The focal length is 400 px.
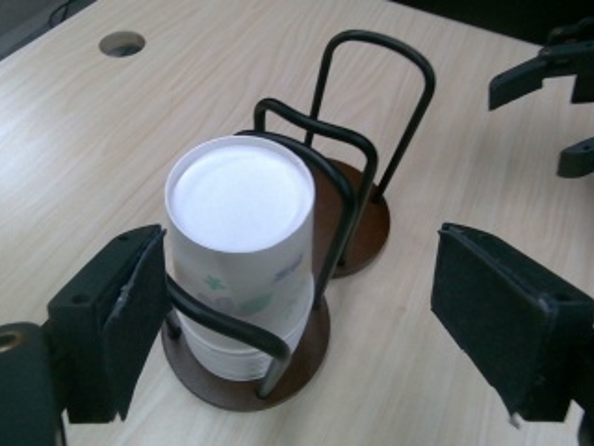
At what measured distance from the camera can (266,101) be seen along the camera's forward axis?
20.0 centimetres

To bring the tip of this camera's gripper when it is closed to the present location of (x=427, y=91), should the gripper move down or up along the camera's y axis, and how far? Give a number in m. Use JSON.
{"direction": "up", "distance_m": 0.082}

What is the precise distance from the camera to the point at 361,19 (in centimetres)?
48.8

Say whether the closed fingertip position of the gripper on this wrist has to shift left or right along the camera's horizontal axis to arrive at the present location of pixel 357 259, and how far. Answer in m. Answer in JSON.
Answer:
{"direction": "right", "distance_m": 0.042}

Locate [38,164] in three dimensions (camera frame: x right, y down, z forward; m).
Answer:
(-0.215, -0.049, 0.316)

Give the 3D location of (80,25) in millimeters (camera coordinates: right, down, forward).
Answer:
(-244, -223, 432)

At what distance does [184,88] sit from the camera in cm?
38.8

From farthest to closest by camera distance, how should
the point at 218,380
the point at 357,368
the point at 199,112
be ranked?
1. the point at 199,112
2. the point at 357,368
3. the point at 218,380

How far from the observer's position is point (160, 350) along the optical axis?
0.246 m

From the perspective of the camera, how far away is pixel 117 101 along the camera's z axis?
1.209ft

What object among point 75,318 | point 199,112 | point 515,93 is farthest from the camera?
point 199,112

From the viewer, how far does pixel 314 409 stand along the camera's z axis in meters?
0.239

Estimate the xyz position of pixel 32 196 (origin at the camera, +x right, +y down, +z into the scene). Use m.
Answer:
(-0.208, -0.021, 0.299)

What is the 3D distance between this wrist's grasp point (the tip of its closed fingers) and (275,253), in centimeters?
3.3

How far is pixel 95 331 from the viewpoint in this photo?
6.2 cm

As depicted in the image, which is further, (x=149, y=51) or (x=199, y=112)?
(x=149, y=51)

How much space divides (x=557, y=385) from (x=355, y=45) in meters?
0.447

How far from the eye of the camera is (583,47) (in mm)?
283

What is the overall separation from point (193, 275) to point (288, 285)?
38 millimetres

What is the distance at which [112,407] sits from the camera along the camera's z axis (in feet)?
0.217

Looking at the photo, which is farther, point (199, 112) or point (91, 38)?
point (91, 38)

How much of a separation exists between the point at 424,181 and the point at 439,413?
0.183m

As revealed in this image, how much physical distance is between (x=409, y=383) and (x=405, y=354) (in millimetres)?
18

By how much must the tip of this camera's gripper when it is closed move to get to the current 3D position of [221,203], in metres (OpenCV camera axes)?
(-0.029, -0.015, 0.041)

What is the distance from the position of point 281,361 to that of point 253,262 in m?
0.036

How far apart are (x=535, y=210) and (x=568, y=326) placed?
12.45 inches

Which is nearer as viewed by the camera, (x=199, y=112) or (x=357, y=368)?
(x=357, y=368)
